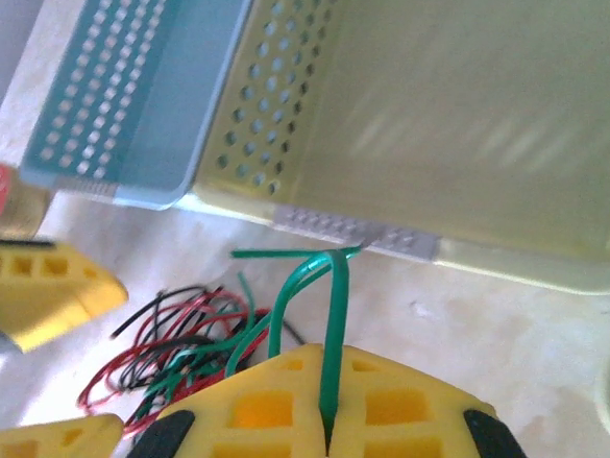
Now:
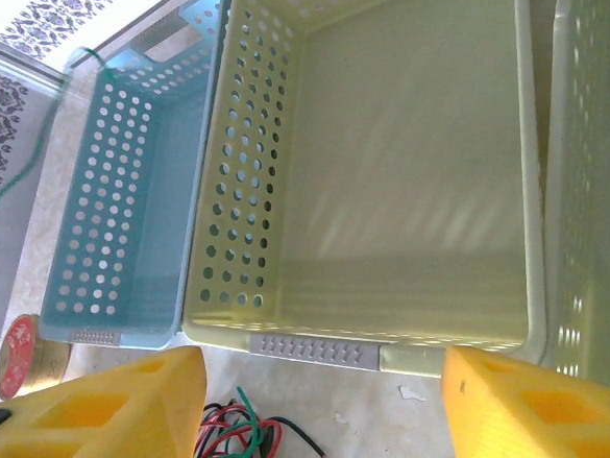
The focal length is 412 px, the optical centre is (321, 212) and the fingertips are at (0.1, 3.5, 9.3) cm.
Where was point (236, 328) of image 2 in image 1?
[255, 199]
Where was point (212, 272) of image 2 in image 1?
[233, 140]
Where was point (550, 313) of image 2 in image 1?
out of view
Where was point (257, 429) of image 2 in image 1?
[252, 316]
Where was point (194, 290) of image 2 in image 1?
[212, 153]
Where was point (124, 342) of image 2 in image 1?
[121, 195]
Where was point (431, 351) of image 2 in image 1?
[502, 249]
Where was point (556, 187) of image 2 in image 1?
out of view
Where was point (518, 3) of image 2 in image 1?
out of view
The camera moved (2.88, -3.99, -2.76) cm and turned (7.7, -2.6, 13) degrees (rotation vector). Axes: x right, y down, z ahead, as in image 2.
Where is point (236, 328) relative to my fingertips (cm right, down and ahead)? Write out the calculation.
Match in image 1: (255, 199)
Lens distortion: small
Corrected for the turn = (255, 199) rotated by (-7.7, 2.6, -13) degrees = (279, 267)
Parallax in y = 267 - 328 = -61 px
Pixels from centre = 267 - 212 = 55 px
Depth = (focal length * move down - pixels from centre * move ahead) / parallax = (412 * (-3.99) - 55 * (-2.76)) / (-61) = (-1643.88 - (-151.8)) / (-61) = -1492.08 / (-61) = 24.5 cm
Right of the camera = (x - centre x) * depth / focal length = (236 - 321) * 24.5 / 412 = -5.1 cm
Down from the camera = (y - centre y) * depth / focal length = (328 - 212) * 24.5 / 412 = 6.9 cm
Offset = (right, down, depth) - fingertips = (-5.1, 6.9, 24.5) - (0.1, 3.5, 9.3) = (-5.2, 3.4, 15.2) cm
Would the fingertips close on that exact spot? no
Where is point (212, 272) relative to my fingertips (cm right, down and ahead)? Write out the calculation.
Match in image 1: (233, 140)
Lens distortion: small
Corrected for the turn = (233, 140) rotated by (-7.7, 2.6, -13) degrees = (246, 215)
Parallax in y = 215 - 272 = -57 px
Pixels from centre = 215 - 212 = 3 px
Depth = (focal length * move down - pixels from centre * move ahead) / parallax = (412 * (-3.99) - 3 * (-2.76)) / (-57) = (-1643.88 - (-8.28)) / (-57) = -1635.6 / (-57) = 28.7 cm
Right of the camera = (x - centre x) * depth / focal length = (212 - 321) * 28.7 / 412 = -7.6 cm
Down from the camera = (y - centre y) * depth / focal length = (272 - 212) * 28.7 / 412 = 4.2 cm
Offset = (right, down, depth) - fingertips = (-7.6, 4.2, 28.7) - (0.1, 3.5, 9.3) = (-7.7, 0.7, 19.4) cm
Would the fingertips close on that exact spot? no
